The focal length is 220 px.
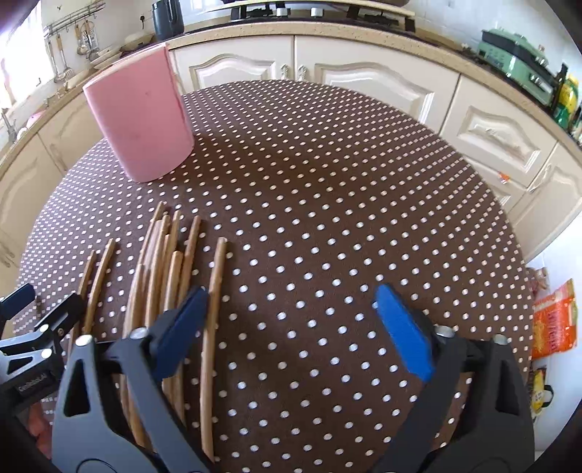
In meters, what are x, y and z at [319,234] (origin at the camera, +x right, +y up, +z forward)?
(0.017, -0.007, 0.141)

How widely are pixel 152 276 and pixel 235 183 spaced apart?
0.092m

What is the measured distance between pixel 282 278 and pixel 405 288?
0.074 meters

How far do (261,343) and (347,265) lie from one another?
0.216 ft

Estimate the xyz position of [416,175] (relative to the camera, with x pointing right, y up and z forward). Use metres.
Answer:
(0.109, 0.043, 0.174)

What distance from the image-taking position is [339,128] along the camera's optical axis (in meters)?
0.213

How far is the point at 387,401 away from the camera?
0.081 m

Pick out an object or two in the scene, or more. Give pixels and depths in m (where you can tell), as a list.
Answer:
- outermost chopstick (214, 309): 0.111 m
- green appliance (517, 55)

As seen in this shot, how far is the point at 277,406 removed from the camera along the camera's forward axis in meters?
0.083

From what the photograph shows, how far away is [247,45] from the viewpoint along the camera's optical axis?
442mm

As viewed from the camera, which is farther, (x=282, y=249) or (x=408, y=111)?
(x=408, y=111)

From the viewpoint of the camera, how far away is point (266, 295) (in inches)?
4.68

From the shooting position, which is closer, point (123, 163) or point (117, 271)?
point (117, 271)

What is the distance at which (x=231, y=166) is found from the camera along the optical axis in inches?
7.09

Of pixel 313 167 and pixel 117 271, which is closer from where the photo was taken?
pixel 117 271

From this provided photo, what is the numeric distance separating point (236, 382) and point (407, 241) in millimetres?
134

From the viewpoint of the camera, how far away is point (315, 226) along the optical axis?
14.5 centimetres

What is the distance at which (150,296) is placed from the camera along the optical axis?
0.105 metres
